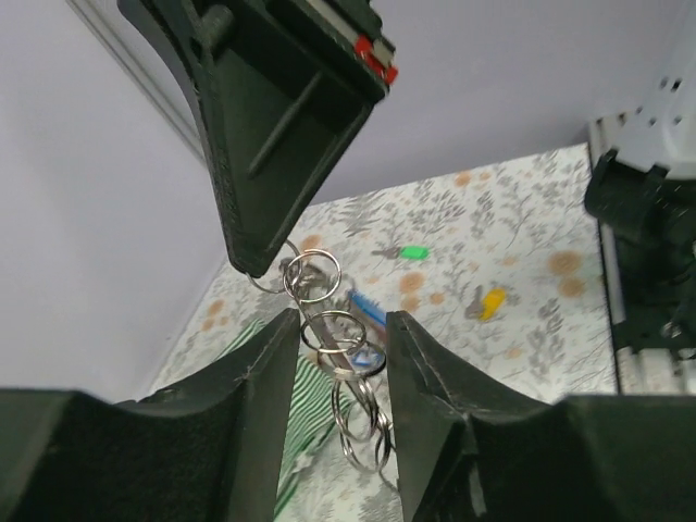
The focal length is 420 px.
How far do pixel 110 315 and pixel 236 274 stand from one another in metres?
0.237

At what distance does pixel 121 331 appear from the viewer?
742mm

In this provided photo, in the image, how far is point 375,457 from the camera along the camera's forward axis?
447 mm

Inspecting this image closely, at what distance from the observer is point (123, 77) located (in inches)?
31.18

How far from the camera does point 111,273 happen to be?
2.418 feet

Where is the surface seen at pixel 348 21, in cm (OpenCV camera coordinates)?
(-0.1, -8.8, 15.0)

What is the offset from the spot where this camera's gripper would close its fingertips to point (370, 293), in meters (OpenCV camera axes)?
(0.033, 0.021, 0.492)

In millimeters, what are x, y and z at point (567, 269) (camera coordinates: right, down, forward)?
(262, 3, 509)

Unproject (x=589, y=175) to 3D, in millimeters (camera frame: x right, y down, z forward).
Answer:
(338, -129, 593)

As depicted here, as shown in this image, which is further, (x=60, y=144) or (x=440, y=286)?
(x=60, y=144)

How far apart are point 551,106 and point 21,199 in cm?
83.5

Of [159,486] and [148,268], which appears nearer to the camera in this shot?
[159,486]

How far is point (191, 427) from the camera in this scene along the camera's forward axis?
0.049 m

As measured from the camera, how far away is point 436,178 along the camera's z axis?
2.494 feet

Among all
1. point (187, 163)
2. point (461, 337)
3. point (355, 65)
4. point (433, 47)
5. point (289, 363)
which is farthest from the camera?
point (187, 163)

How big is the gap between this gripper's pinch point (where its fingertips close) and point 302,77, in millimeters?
91

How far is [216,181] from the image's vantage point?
157 mm

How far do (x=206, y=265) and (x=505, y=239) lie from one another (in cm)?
62.6

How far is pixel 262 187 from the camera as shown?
0.515 feet

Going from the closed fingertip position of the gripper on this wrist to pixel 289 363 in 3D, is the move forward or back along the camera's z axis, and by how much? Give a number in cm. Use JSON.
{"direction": "back", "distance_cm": 2.6}

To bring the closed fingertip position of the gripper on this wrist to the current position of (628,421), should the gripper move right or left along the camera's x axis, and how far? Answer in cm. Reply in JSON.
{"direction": "right", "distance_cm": 2.5}

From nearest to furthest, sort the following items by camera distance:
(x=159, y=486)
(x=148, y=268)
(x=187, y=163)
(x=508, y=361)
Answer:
1. (x=159, y=486)
2. (x=508, y=361)
3. (x=148, y=268)
4. (x=187, y=163)

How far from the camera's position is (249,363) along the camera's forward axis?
9.2 centimetres

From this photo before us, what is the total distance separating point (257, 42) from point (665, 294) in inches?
17.91

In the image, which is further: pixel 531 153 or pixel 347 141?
pixel 531 153

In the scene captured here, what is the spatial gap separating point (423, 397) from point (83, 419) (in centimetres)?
5.7

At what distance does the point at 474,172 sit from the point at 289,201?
0.621 meters
